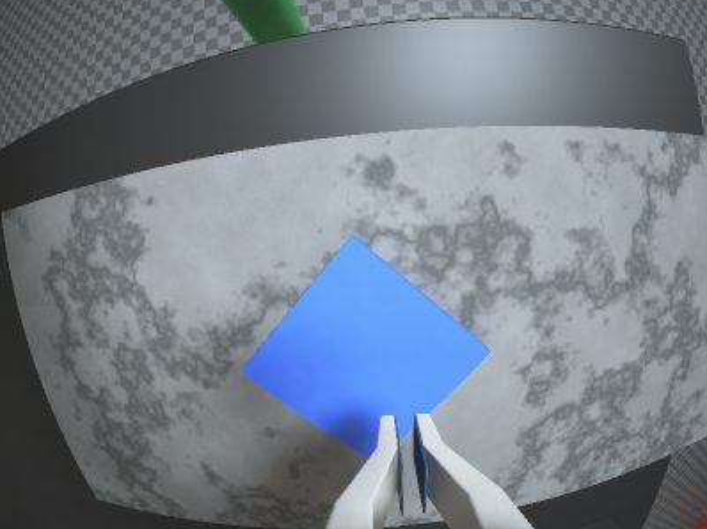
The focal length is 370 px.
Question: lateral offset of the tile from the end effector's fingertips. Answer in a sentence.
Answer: Measured sideways from the fingers, the position of the tile is 15 mm to the left.

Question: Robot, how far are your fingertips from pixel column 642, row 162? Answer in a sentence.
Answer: The distance from the fingertips to pixel column 642, row 162 is 187 mm.

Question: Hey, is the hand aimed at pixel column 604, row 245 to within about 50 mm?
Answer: No

